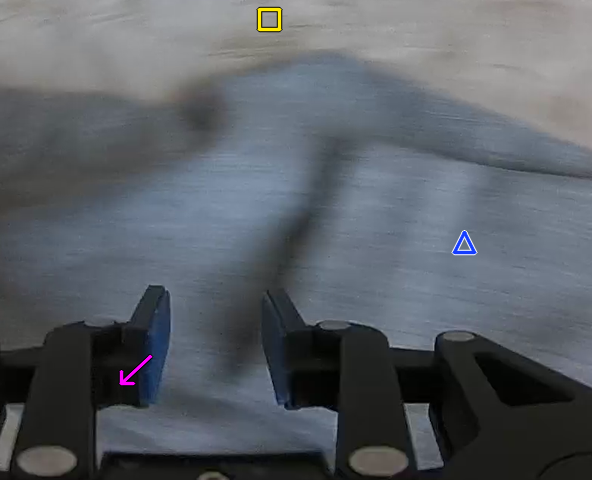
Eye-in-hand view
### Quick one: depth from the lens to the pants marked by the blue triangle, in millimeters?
255 millimetres

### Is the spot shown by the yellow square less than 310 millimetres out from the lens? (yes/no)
no

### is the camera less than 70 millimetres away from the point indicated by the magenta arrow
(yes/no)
no

